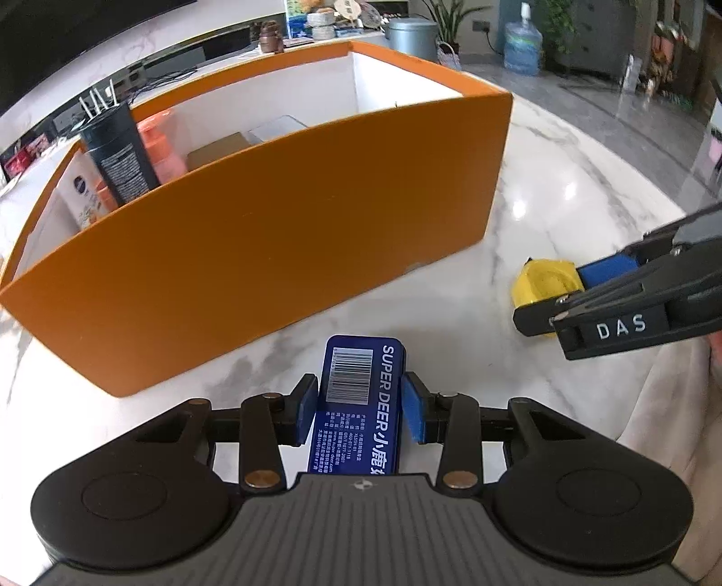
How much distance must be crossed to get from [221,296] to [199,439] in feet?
0.333

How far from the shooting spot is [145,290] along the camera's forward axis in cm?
13.6

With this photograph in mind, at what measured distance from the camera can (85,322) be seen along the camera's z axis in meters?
0.126

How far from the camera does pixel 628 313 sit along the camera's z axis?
0.087 m

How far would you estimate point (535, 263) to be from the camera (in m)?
0.188

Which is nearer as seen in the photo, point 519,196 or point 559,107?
point 519,196

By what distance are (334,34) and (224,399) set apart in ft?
5.915

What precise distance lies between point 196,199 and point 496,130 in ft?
0.516

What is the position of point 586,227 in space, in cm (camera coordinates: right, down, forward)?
(20.0, -6.4, 24.8)

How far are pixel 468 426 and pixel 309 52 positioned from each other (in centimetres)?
33.0

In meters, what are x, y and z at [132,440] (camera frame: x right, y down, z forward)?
(-0.058, 0.036, 0.065)

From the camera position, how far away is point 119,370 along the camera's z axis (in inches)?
6.29

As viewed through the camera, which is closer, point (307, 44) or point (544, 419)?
point (544, 419)

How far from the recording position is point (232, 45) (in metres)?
1.286

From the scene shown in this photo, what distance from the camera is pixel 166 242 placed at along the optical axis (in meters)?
0.125

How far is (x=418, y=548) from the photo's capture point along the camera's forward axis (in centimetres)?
4.3

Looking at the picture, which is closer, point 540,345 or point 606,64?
point 540,345

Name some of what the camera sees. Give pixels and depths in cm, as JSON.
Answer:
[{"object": "blue tin", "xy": [358, 400], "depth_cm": 15.0}]
